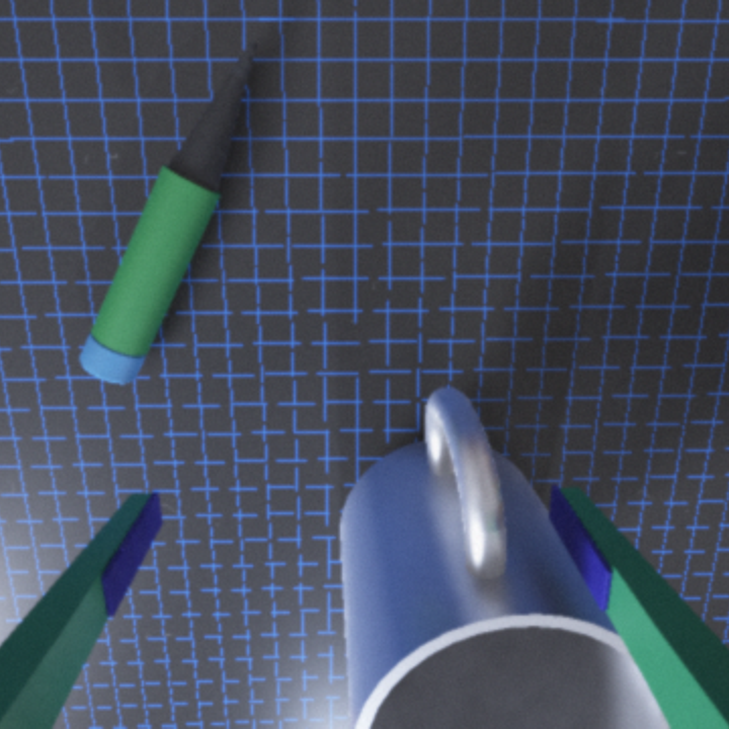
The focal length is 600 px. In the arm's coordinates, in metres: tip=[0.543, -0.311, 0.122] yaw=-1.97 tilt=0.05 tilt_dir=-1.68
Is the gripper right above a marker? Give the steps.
Marker: pixel (167, 237)
Where the gripper would land: (346, 419)
Offset right in the image ≈ -0.054 m
Offset up in the image ≈ 0.069 m
Image right, in the arm's axes = (cos(yaw), sin(yaw)) = (cos(-1.97), sin(-1.97)) = (-0.389, -0.921)
Image up, in the arm's axes = (-sin(yaw), cos(yaw)) = (0.921, -0.389)
Move = offset right · image right + offset up · image up = -0.054 · (-0.389, -0.921) + 0.069 · (0.921, -0.389) = (0.085, 0.023) m
Target = tip + move = (0.543, -0.311) + (0.085, 0.023) = (0.628, -0.288) m
Distance to move = √(0.085² + 0.023²) = 0.088 m
Lined up (within 0.02 m)? 0.088 ≥ 0.02, so no
